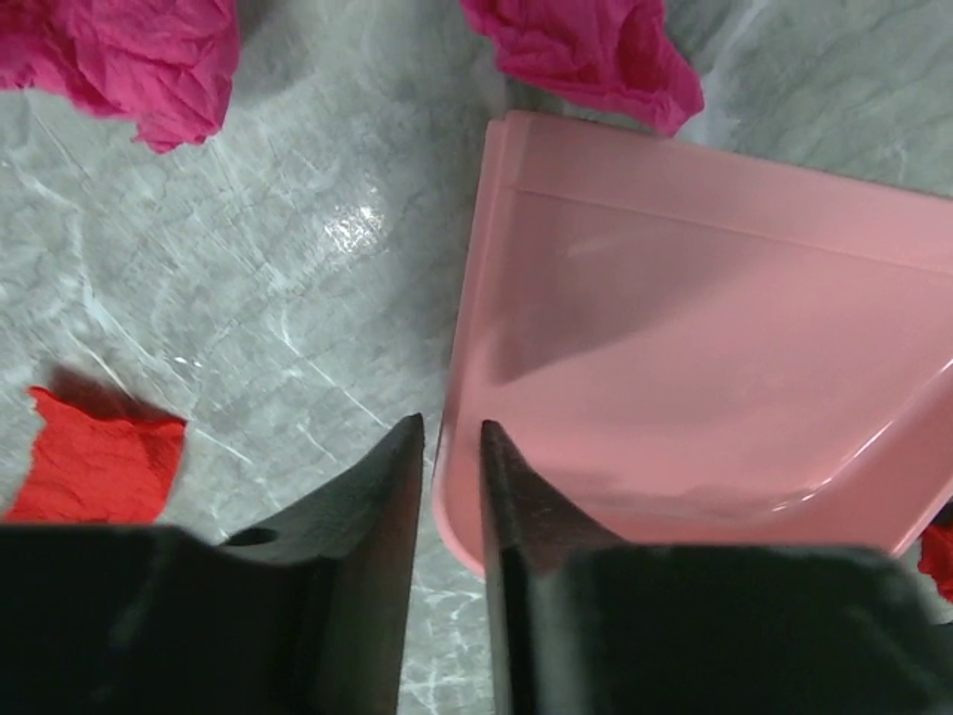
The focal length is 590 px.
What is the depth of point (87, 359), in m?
0.160
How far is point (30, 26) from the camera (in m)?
0.086
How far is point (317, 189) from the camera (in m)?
0.128
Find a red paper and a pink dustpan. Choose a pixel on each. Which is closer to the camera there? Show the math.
Red paper: pixel (100, 468), depth ≈ 17.8 cm
Pink dustpan: pixel (706, 335), depth ≈ 14.9 cm
Comparison: 14.9 < 17.8
Closer to the camera: pink dustpan
